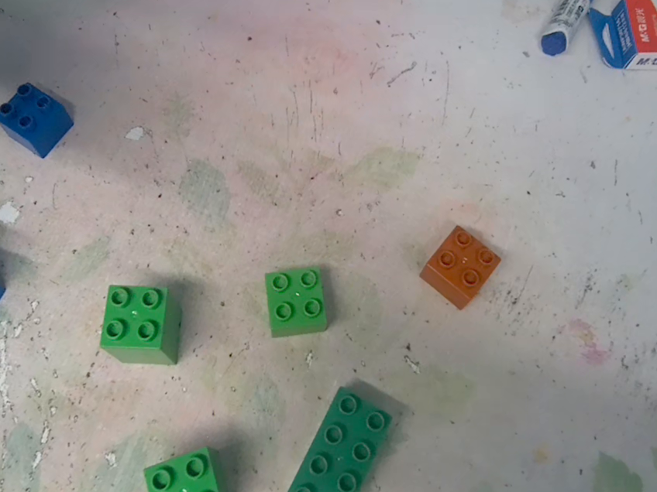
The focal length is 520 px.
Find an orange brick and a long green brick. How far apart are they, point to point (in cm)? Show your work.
Orange brick: pixel (462, 264), depth ≈ 29.8 cm
Long green brick: pixel (328, 483), depth ≈ 26.2 cm
Gap in the image plane ≈ 13.0 cm
Depth gap = 29.8 - 26.2 = 3.6 cm
Straight-line distance = √(gap in the image plane² + depth gap²) = √(13.0² + 3.6²) = 13.5 cm
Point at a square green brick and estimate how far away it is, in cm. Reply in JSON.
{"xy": [183, 486], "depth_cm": 24.6}
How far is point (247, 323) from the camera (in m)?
0.31
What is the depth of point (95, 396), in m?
0.29
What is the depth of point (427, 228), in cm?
32.7
